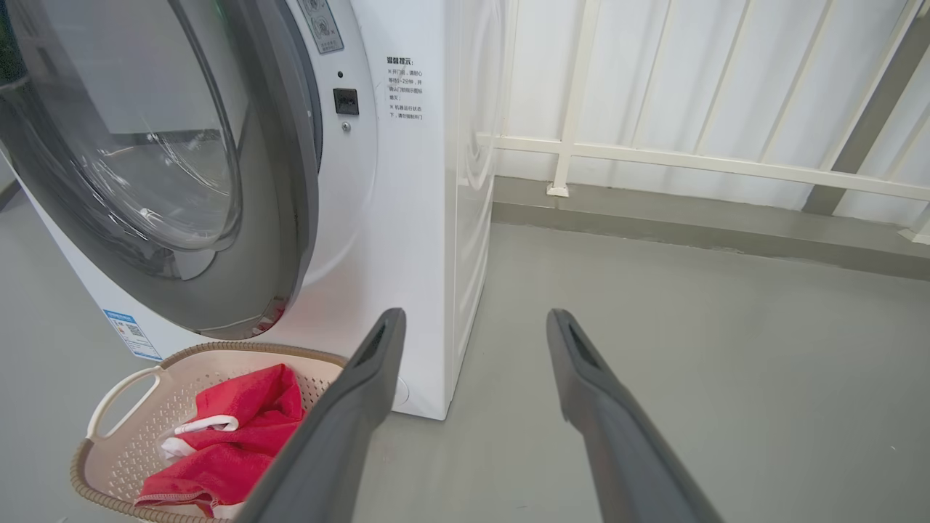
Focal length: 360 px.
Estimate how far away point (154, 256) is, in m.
0.421
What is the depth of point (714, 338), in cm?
77.8
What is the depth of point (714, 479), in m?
0.522
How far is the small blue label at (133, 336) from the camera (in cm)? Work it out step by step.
Actual size ≈ 10.8 cm
Edge pixels: (115, 311), (150, 360)
Size in the image = √((150 - 115)² + (360 - 311)²) = 60 px
Depth = focal length × actual size / size in the image = 360 × 10.8 / 60 = 64.8 cm
